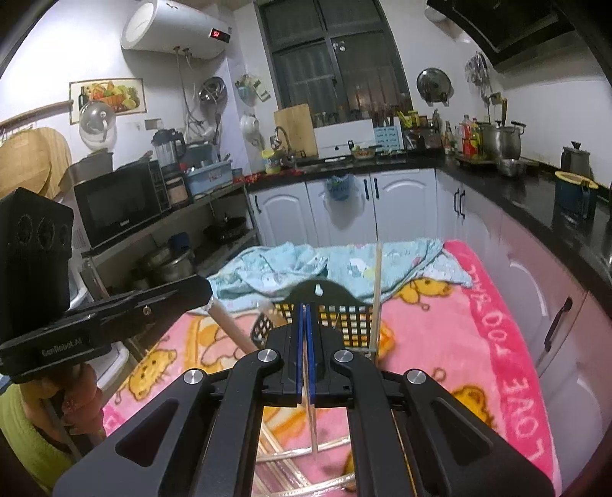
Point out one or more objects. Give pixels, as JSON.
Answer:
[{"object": "thin chopstick", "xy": [311, 421]}]

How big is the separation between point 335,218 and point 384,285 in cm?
105.4

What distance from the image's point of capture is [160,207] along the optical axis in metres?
0.92

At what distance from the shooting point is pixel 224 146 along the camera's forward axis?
68.68 inches

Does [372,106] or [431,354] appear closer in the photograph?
[431,354]

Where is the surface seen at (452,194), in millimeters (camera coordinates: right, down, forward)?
(716, -270, 943)

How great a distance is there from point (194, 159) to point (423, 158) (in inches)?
58.28

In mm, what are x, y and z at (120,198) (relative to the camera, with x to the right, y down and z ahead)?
(-743, -210, 720)

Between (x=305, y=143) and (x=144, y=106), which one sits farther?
(x=305, y=143)

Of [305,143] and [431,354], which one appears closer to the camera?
[431,354]

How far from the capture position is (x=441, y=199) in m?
1.17

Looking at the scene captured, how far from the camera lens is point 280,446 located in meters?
0.24

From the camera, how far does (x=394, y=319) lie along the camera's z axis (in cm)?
42.0

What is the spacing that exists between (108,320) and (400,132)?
196.7 centimetres

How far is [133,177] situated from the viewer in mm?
766

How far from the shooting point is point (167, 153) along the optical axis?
1.01 meters

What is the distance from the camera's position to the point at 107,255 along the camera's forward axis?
65.1 centimetres

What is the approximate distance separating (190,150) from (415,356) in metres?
1.55
